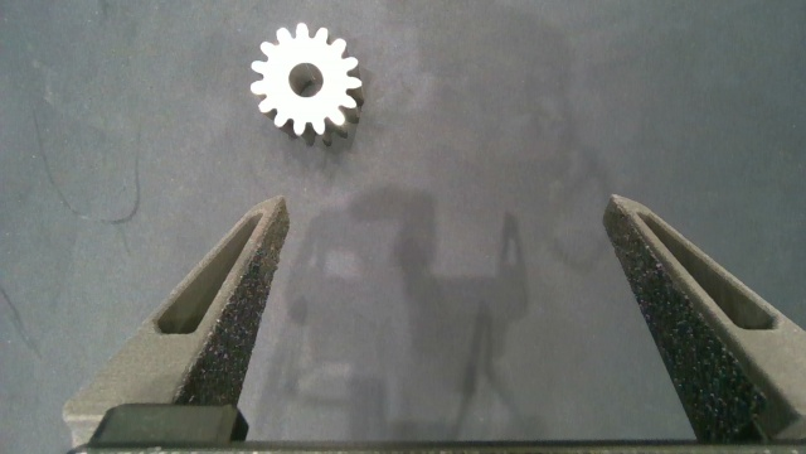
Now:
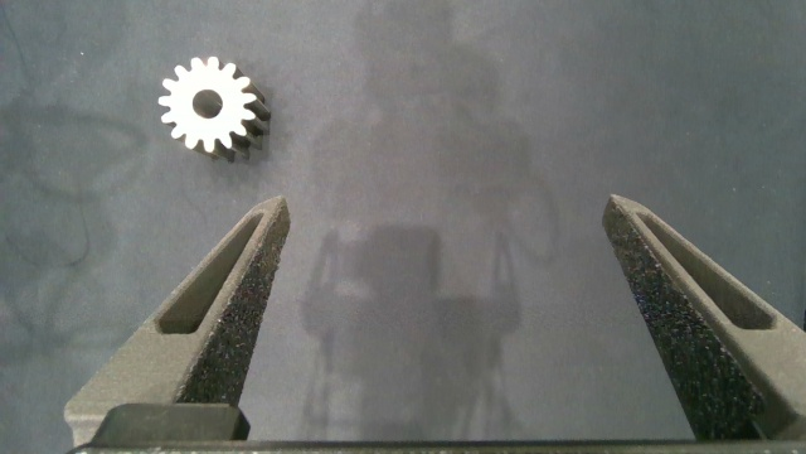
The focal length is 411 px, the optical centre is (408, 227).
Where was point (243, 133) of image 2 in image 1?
[340, 121]
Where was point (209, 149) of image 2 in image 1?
[298, 132]
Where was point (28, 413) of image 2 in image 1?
[45, 370]
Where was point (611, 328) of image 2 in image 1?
[668, 401]
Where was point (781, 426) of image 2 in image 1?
on the gripper
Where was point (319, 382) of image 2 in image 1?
[357, 398]
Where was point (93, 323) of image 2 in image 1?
[129, 290]
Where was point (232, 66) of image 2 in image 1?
[342, 42]
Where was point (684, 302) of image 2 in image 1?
on the gripper
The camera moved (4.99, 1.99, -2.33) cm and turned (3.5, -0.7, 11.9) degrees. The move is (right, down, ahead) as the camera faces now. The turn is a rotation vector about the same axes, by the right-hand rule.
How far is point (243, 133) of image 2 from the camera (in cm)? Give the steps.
In image 1: (340, 121)
Lens distortion: small
Corrected for the turn = (340, 121) rotated by (-3.5, 0.7, -11.9) degrees = (328, 163)
Shift in x = 328 - 243 = 85 px
Pixels from centre = 328 - 408 = -80 px
Depth = (focal length · move right - pixels from centre · move ahead) / shift = (411 · 4.99 - (-80) · (-2.33)) / 85 = (2050.89 - 186.4) / 85 = 1864.49 / 85 = 21.9 cm
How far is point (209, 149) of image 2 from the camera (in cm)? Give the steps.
In image 1: (298, 132)
Lens distortion: small
Corrected for the turn = (298, 132) rotated by (-3.5, 0.7, -11.9) degrees = (290, 182)
Shift in x = 290 - 209 = 81 px
Pixels from centre = 290 - 408 = -118 px
Depth = (focal length · move right - pixels from centre · move ahead) / shift = (411 · 4.99 - (-118) · (-2.33)) / 81 = (2050.89 - 274.94) / 81 = 1775.95 / 81 = 21.9 cm
